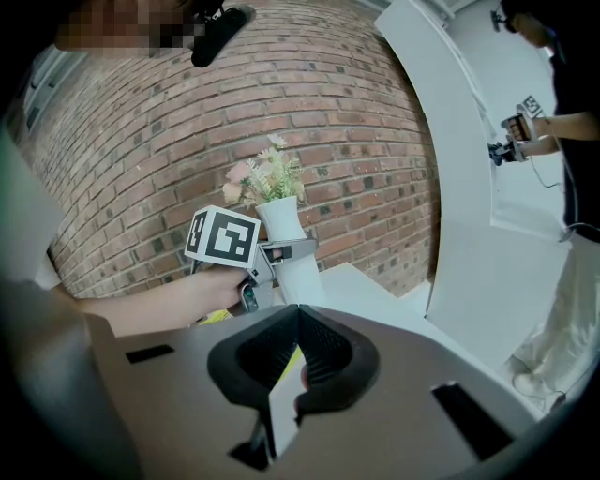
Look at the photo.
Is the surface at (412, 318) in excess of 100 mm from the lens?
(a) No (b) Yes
b
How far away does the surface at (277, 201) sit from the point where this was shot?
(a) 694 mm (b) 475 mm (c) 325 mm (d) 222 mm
d
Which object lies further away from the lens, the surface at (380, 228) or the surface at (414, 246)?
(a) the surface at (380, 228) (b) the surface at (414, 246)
b
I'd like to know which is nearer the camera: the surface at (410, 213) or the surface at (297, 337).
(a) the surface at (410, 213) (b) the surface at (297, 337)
b
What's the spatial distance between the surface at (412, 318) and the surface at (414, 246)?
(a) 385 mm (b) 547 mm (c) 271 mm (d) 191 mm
b
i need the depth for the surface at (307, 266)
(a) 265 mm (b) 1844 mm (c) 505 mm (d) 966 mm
a
